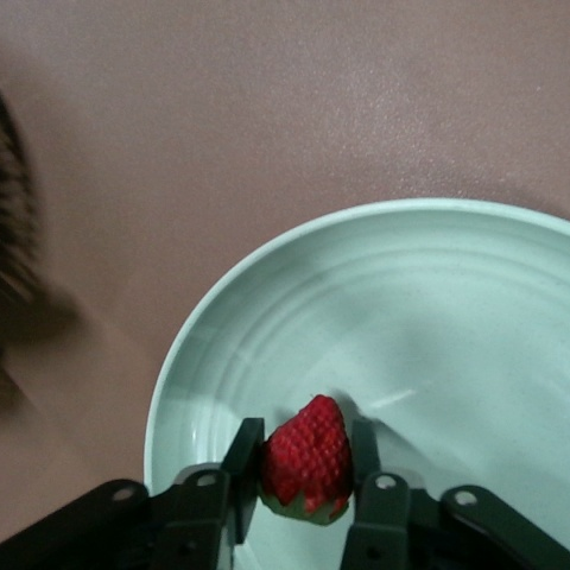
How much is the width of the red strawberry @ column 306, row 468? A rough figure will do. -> roughly 3 cm
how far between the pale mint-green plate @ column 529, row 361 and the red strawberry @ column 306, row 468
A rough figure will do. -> roughly 8 cm
